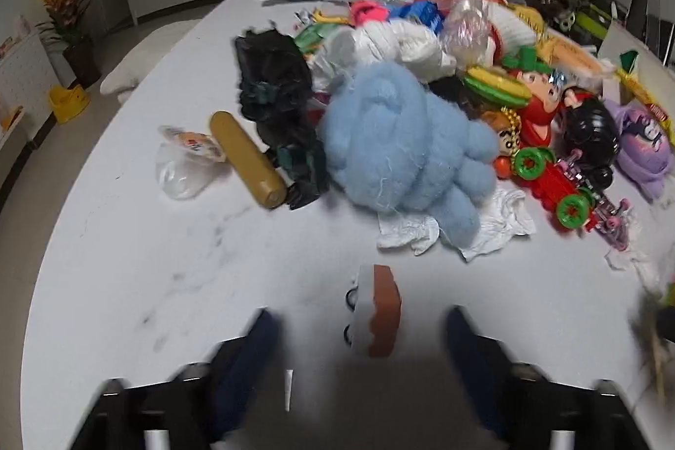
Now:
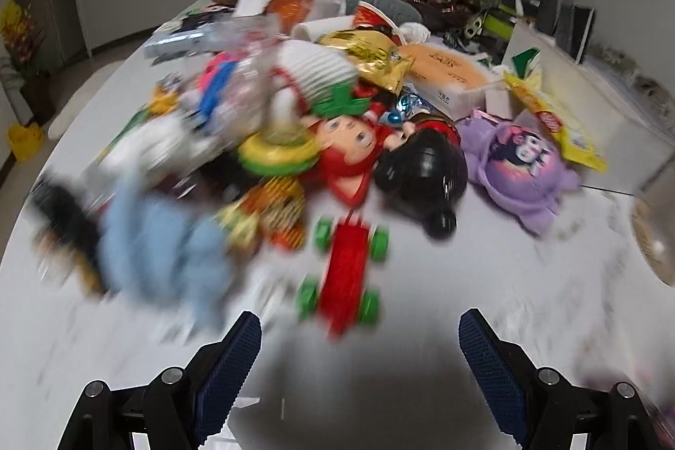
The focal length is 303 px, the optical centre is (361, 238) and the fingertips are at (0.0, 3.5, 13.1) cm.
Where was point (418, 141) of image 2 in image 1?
[590, 106]
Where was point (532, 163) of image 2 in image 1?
[655, 141]
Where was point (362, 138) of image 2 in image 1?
[552, 94]
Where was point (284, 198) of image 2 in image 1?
[511, 126]
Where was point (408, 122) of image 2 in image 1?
[570, 90]
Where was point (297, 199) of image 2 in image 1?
[518, 131]
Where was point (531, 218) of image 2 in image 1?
[650, 186]
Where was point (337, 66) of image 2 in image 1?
[525, 30]
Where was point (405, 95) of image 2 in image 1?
[552, 69]
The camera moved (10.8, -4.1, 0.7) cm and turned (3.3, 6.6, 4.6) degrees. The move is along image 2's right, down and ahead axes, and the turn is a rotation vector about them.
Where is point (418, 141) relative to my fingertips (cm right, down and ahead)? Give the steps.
In image 1: (590, 106)
Lens distortion: too large to triangulate
Depth ≈ 17.8 cm
Right of the camera ≈ 3.5 cm
Down from the camera ≈ -6.0 cm
Offset = (right, down, depth) − fingertips = (3.5, -6.0, 17.8) − (0.0, 3.5, 13.1) = (3.5, -9.5, 4.7) cm
Between the fingers? no
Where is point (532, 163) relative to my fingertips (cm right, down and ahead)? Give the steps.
In image 1: (655, 141)
Lens distortion: too large to triangulate
Depth ≈ 18.2 cm
Right of the camera ≈ 11.9 cm
Down from the camera ≈ -5.2 cm
Offset = (right, down, depth) − fingertips = (11.9, -5.2, 18.2) − (0.0, 3.5, 13.1) = (11.9, -8.7, 5.1) cm
Between the fingers? no
